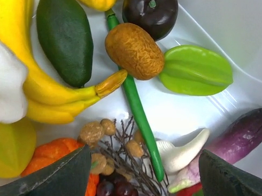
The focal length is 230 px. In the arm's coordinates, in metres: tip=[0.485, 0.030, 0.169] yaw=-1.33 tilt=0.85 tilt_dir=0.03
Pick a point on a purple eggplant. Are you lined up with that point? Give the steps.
Purple eggplant: pixel (239, 139)
Spot straight below the gripper: (119, 135)
Error right in the picture ≈ 0.147 m
Error up in the picture ≈ -0.005 m
Picture right, in the arm's axes = (cos(yaw), sin(yaw)) = (cos(-1.33), sin(-1.33)) = (0.238, -0.971)
Picture up, in the arm's axes = (-sin(yaw), cos(yaw)) = (0.971, 0.238)
Move = error right × picture right + error up × picture up = 0.147 × (0.238, -0.971) + (-0.005) × (0.971, 0.238) = (0.030, -0.144) m
Goal = tip + move = (0.485, 0.030) + (0.030, -0.144) = (0.515, -0.114) m
Length of the move = √(0.030² + (-0.144)²) = 0.147 m
Lined up (within 0.02 m)? 0.147 ≥ 0.02, so no
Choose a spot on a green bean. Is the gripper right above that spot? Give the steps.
Green bean: pixel (138, 111)
Spot straight below the gripper: (119, 135)
Error right in the picture ≈ 0.022 m
Error up in the picture ≈ 0.028 m
Picture right, in the arm's axes = (cos(yaw), sin(yaw)) = (cos(-1.33), sin(-1.33)) = (0.238, -0.971)
Picture up, in the arm's axes = (-sin(yaw), cos(yaw)) = (0.971, 0.238)
Move = error right × picture right + error up × picture up = 0.022 × (0.238, -0.971) + 0.028 × (0.971, 0.238) = (0.032, -0.015) m
Goal = tip + move = (0.485, 0.030) + (0.032, -0.015) = (0.517, 0.015) m
Length of the move = √(0.032² + (-0.015)²) = 0.035 m
Lined up (within 0.02 m)? 0.035 ≥ 0.02, so no
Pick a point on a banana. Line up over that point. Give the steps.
Banana: pixel (15, 42)
Spot straight below the gripper: (119, 135)
Error right in the picture ≈ -0.097 m
Error up in the picture ≈ 0.088 m
Picture right, in the arm's axes = (cos(yaw), sin(yaw)) = (cos(-1.33), sin(-1.33)) = (0.238, -0.971)
Picture up, in the arm's axes = (-sin(yaw), cos(yaw)) = (0.971, 0.238)
Move = error right × picture right + error up × picture up = -0.097 × (0.238, -0.971) + 0.088 × (0.971, 0.238) = (0.062, 0.115) m
Goal = tip + move = (0.485, 0.030) + (0.062, 0.115) = (0.547, 0.145) m
Length of the move = √(0.062² + 0.115²) = 0.131 m
Already lined up (within 0.02 m)? 0.131 ≥ 0.02, so no
